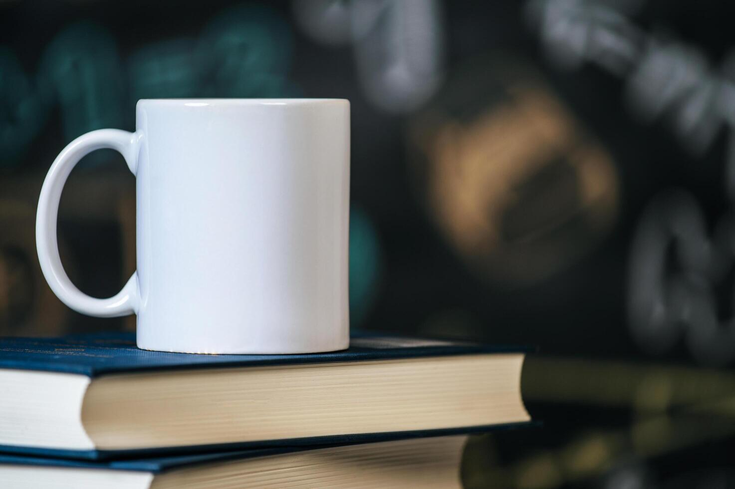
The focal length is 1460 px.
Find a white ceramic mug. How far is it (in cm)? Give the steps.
Location: (225, 224)
Opposite edges: (36, 226), (347, 224)
Size in pixels = sqrt((347 - 36)^2 + (226 - 224)^2) = 311 px
Real size: about 11.9 cm
Distance = focal length * real size / size in pixels = 1460 * 11.9 / 311 = 55.9 cm
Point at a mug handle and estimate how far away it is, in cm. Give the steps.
Location: (49, 224)
Opposite edges: (80, 311), (83, 134)
Size in pixels = sqrt((83 - 80)^2 + (311 - 134)^2) = 177 px
Real size: about 7.0 cm
Distance = focal length * real size / size in pixels = 1460 * 7.0 / 177 = 57.7 cm
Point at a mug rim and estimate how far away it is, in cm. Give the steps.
Location: (239, 102)
Opposite edges: (136, 104), (349, 101)
Size in pixels = sqrt((349 - 136)^2 + (104 - 101)^2) = 213 px
Real size: about 8.1 cm
Distance = focal length * real size / size in pixels = 1460 * 8.1 / 213 = 55.5 cm
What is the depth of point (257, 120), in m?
0.552
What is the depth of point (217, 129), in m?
0.553
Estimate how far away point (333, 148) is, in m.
0.570
